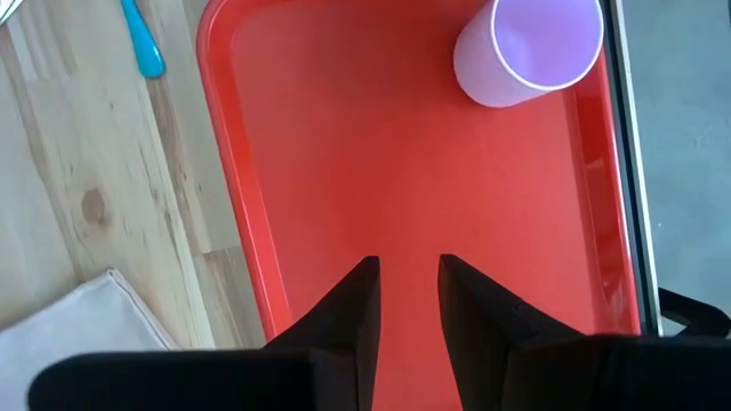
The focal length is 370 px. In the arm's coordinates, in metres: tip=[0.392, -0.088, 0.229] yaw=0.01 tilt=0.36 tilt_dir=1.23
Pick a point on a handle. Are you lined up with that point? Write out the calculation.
Handle: pixel (151, 63)
Going straight down, the gripper lands at: (354, 224)
Offset right in the image ~ -0.169 m
Offset up in the image ~ 0.135 m
Image right, in the arm's axes = (cos(yaw), sin(yaw)) = (cos(0.01), sin(0.01)) = (1.000, 0.010)
Image up, in the arm's axes = (-sin(yaw), cos(yaw)) = (-0.010, 1.000)
Move = offset right * image right + offset up * image up = -0.169 * (1.000, 0.010) + 0.135 * (-0.010, 1.000) = (-0.170, 0.133) m
Goal = tip + move = (0.392, -0.088) + (-0.170, 0.133) = (0.222, 0.045) m
Distance to move = sqrt((-0.170)**2 + 0.133**2) = 0.216 m
Lined up (within 0.02 m)? 0.216 >= 0.02, so no
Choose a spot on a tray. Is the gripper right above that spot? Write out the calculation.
Tray: pixel (379, 169)
Going straight down, the gripper lands at: (354, 224)
Offset right in the image ~ 0.023 m
Offset up in the image ~ 0.050 m
Image right, in the arm's axes = (cos(yaw), sin(yaw)) = (cos(0.01), sin(0.01)) = (1.000, 0.010)
Image up, in the arm's axes = (-sin(yaw), cos(yaw)) = (-0.010, 1.000)
Move = offset right * image right + offset up * image up = 0.023 * (1.000, 0.010) + 0.050 * (-0.010, 1.000) = (0.022, 0.050) m
Goal = tip + move = (0.392, -0.088) + (0.022, 0.050) = (0.414, -0.038) m
Distance to move = sqrt(0.022**2 + 0.050**2) = 0.055 m
Lined up (within 0.02 m)? 0.055 >= 0.02, so no
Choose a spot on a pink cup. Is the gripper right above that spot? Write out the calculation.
Pink cup: pixel (529, 41)
Going straight down, the gripper lands at: (354, 224)
Offset right in the image ~ 0.148 m
Offset up in the image ~ 0.159 m
Image right, in the arm's axes = (cos(yaw), sin(yaw)) = (cos(0.01), sin(0.01)) = (1.000, 0.010)
Image up, in the arm's axes = (-sin(yaw), cos(yaw)) = (-0.010, 1.000)
Move = offset right * image right + offset up * image up = 0.148 * (1.000, 0.010) + 0.159 * (-0.010, 1.000) = (0.146, 0.160) m
Goal = tip + move = (0.392, -0.088) + (0.146, 0.160) = (0.538, 0.072) m
Distance to move = sqrt(0.146**2 + 0.160**2) = 0.217 m
Lined up (within 0.02 m)? 0.217 >= 0.02, so no
